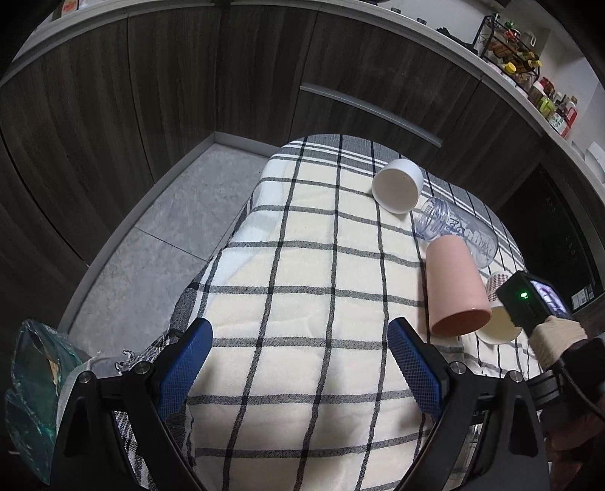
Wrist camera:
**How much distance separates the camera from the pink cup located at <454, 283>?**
The camera sees the pink cup located at <454, 283> at a depth of 0.198 metres.

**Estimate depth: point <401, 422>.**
The z-distance from the camera to point <401, 422> is 0.167 metres.

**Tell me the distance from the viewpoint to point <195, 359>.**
The depth of point <195, 359> is 0.088 metres.

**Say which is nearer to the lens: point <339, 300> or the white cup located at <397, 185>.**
Between point <339, 300> and the white cup located at <397, 185>, the one more in the foreground is point <339, 300>.

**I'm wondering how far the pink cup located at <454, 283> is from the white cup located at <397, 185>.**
The vector from the white cup located at <397, 185> to the pink cup located at <454, 283> has a length of 0.150 metres.

